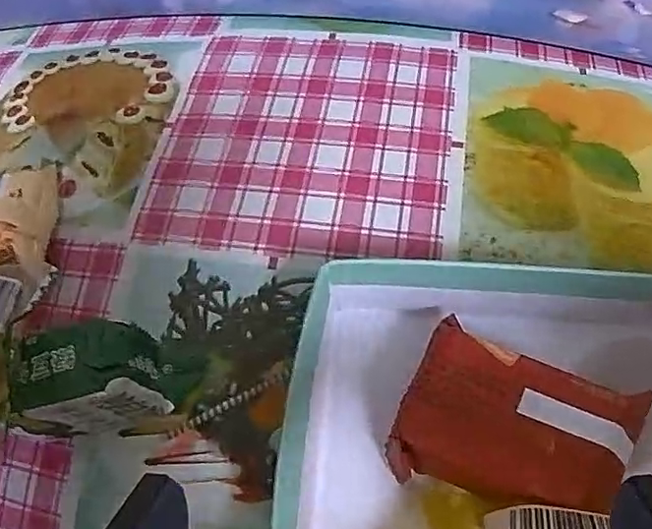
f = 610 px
Distance from the spot at pixel column 567, row 257 to the red-brown packet at pixel column 516, row 422?
Answer:
approx. 8.2 cm
Give the 3D distance separating the spot at pixel column 82, row 220 and the green packet at pixel column 84, row 382.
Answer:
approx. 10.1 cm
What is the depth value of the green packet at pixel column 84, row 382?
Answer:
approx. 16.4 cm
